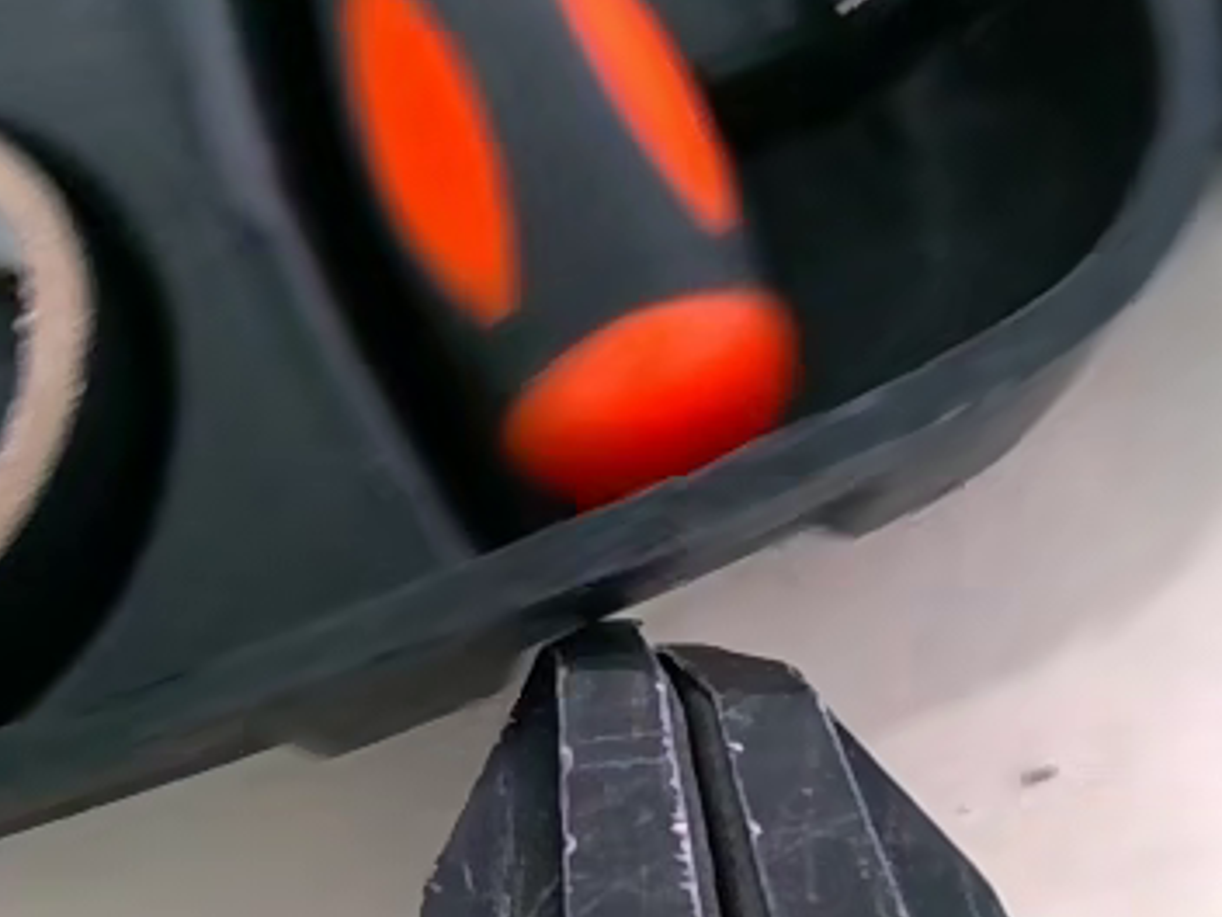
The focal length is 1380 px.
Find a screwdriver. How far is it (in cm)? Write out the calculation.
Position in the image: (525, 112)
Endpoints: (373, 185), (679, 53)
Size in the image = √((679 − 373)² + (185 − 53)²) = 333 px
True size ≈ 2.5 cm
Depth = focal length × true size ÷ size in the image = 1380 × 2.5 ÷ 333 = 10.4 cm
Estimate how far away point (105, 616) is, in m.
0.102
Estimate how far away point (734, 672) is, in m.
0.091
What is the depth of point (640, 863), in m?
0.069
